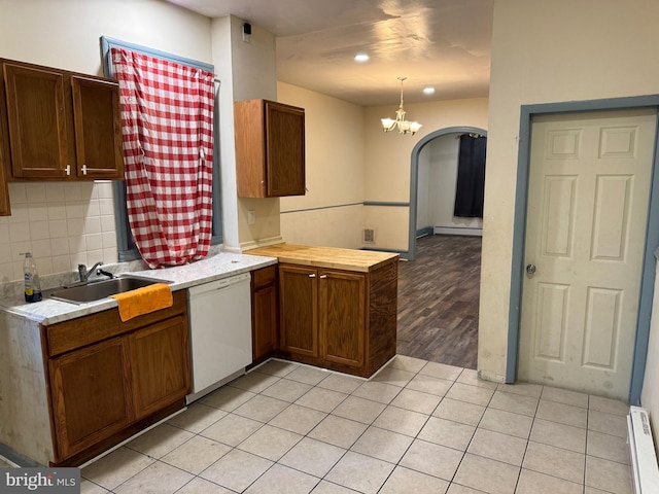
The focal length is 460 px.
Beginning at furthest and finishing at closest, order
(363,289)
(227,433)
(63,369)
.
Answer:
(363,289)
(227,433)
(63,369)

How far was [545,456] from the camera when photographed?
246 centimetres

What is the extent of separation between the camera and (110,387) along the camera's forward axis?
2.43 meters

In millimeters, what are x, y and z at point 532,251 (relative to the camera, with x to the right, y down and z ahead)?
(1422, 32, 3207)

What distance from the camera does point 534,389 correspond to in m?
3.24

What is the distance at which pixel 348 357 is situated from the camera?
3.39m

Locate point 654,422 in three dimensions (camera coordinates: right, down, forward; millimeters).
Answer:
(1646, 890, 2324)

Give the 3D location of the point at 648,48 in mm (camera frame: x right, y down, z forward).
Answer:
(1852, -1152, 2666)

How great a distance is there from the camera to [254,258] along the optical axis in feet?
11.6

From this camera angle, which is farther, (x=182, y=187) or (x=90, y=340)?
(x=182, y=187)

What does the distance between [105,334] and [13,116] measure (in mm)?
1146

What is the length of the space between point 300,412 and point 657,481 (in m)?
1.86

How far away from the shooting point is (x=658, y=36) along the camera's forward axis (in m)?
2.63

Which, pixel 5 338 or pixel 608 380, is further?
pixel 608 380

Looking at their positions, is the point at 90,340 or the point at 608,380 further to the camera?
the point at 608,380

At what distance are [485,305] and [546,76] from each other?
5.19ft

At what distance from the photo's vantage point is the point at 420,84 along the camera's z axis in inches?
247

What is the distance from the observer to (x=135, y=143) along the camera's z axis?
296cm

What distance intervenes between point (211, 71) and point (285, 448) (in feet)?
9.09

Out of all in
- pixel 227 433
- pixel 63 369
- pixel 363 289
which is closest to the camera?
pixel 63 369

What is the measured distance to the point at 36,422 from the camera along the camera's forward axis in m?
2.24

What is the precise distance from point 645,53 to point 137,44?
3.13 meters

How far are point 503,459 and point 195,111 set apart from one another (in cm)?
300
